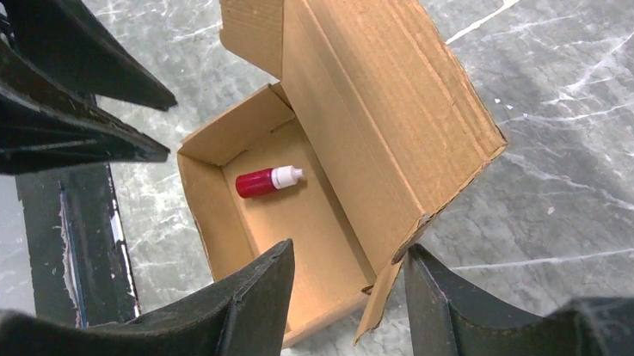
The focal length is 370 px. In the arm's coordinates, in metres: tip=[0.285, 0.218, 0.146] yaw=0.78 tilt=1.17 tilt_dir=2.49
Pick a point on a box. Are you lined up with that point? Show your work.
Box: pixel (373, 116)
Going straight down, the gripper lands at: (385, 267)
Error right in the image ≈ 0.009 m, ignoring height (the point only appears left of the landing spot because of the viewpoint)
Error up in the image ≈ 0.062 m
Image right, in the arm's axes = (cos(yaw), sin(yaw)) = (cos(0.78), sin(0.78)) = (0.711, 0.703)
Image up, in the arm's axes = (-sin(yaw), cos(yaw)) = (-0.703, 0.711)
Move = error right * image right + error up * image up = 0.009 * (0.711, 0.703) + 0.062 * (-0.703, 0.711) = (-0.037, 0.050) m
New position = tip + move = (0.285, 0.218) + (-0.037, 0.050) = (0.248, 0.268) m
Distance to move = sqrt((-0.037)^2 + 0.050^2) = 0.062 m
Lined up (within 0.02 m)? 0.062 >= 0.02, so no
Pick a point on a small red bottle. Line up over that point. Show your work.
Small red bottle: pixel (259, 182)
Going straight down, the gripper lands at: (385, 267)
Error right in the image ≈ -0.121 m
Error up in the image ≈ 0.079 m
Image right, in the arm's axes = (cos(yaw), sin(yaw)) = (cos(0.78), sin(0.78)) = (0.711, 0.703)
Image up, in the arm's axes = (-sin(yaw), cos(yaw)) = (-0.703, 0.711)
Move = error right * image right + error up * image up = -0.121 * (0.711, 0.703) + 0.079 * (-0.703, 0.711) = (-0.142, -0.029) m
New position = tip + move = (0.285, 0.218) + (-0.142, -0.029) = (0.143, 0.189) m
Distance to move = sqrt((-0.142)^2 + (-0.029)^2) = 0.145 m
Already lined up (within 0.02 m)? 0.145 >= 0.02, so no
